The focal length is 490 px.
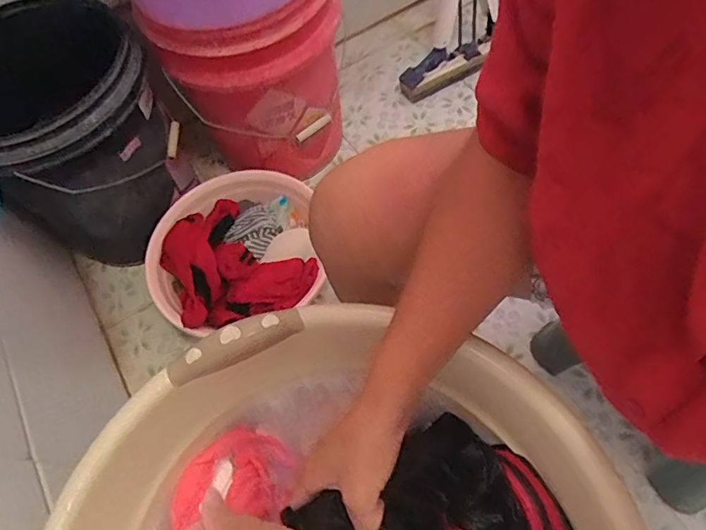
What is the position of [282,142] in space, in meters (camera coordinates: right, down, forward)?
(-0.136, -0.235, 0.947)

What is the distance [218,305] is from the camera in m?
0.845

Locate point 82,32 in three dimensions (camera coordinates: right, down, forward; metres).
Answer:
(-0.513, -0.442, 0.934)

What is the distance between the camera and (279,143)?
0.947 m

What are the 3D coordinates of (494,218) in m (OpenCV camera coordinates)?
(0.097, -0.032, 0.338)

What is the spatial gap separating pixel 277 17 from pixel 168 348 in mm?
601

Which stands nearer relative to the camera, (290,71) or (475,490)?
(475,490)

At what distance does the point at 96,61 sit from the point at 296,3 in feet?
1.872

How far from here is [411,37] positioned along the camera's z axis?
1.223 m

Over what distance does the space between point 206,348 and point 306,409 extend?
0.122 m

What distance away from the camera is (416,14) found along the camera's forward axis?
4.087ft

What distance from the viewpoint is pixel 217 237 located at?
2.926 feet

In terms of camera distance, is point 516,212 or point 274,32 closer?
point 516,212

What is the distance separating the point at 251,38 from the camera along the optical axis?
0.699 meters

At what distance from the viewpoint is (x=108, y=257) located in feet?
3.153

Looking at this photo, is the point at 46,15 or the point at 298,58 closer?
the point at 298,58

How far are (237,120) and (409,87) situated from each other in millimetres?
432

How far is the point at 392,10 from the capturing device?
48.71 inches

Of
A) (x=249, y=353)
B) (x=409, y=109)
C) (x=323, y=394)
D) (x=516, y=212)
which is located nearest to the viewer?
(x=516, y=212)

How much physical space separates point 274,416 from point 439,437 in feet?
0.539

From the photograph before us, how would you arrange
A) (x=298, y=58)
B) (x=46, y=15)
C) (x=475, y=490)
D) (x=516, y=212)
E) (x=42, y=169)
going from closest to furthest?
(x=516, y=212) → (x=475, y=490) → (x=42, y=169) → (x=298, y=58) → (x=46, y=15)

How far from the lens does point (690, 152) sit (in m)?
0.216

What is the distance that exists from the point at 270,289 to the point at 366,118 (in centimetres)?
51.8
